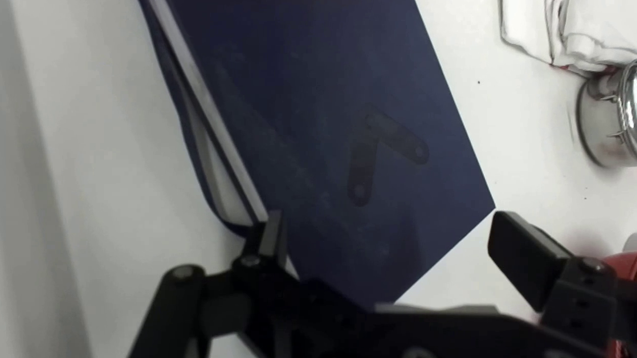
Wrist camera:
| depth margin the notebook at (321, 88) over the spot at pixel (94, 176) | 2 cm |
